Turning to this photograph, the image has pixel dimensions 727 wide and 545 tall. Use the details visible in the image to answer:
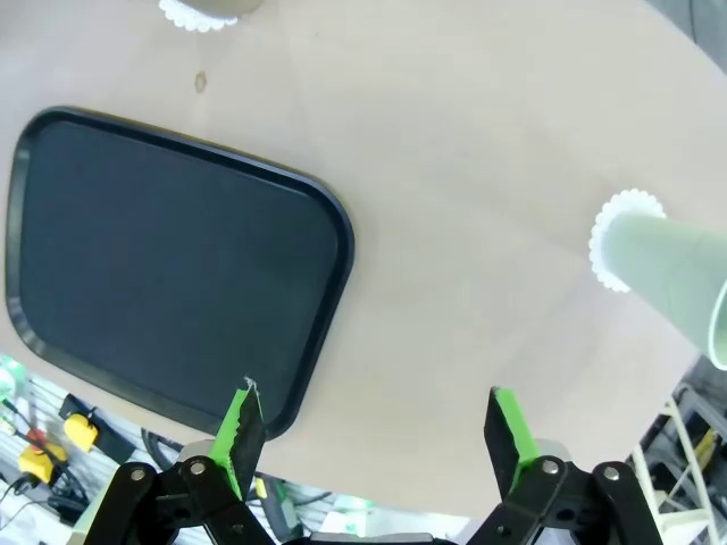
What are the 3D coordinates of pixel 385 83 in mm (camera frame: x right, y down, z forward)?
(14, -152, 285)

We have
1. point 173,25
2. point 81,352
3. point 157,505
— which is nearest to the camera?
point 157,505

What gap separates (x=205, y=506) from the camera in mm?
77

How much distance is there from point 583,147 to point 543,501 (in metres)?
0.312

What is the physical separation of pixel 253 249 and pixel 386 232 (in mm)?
108

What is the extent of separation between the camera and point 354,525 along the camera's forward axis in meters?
0.585

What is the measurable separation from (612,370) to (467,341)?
0.179 meters

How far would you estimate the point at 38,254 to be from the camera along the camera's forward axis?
31.7 cm

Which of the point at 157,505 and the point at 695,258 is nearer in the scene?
the point at 157,505

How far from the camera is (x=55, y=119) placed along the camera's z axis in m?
0.273

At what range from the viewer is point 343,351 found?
0.358 meters

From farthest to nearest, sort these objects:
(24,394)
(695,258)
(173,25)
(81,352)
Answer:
1. (24,394)
2. (81,352)
3. (173,25)
4. (695,258)

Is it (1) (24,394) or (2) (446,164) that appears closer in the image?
(2) (446,164)

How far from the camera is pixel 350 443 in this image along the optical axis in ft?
1.292

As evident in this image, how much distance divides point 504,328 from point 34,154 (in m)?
0.472

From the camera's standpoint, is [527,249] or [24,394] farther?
[24,394]

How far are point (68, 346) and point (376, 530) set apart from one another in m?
0.519

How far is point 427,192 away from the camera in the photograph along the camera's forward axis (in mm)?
315

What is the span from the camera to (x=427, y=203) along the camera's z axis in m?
0.318

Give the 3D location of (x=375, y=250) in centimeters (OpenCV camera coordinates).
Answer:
(0.7, -2.8, 32.9)

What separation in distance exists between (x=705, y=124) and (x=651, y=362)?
0.876ft

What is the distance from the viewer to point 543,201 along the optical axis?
31.9 centimetres

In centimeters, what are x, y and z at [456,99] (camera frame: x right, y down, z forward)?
(6.8, -14.3, 29.0)
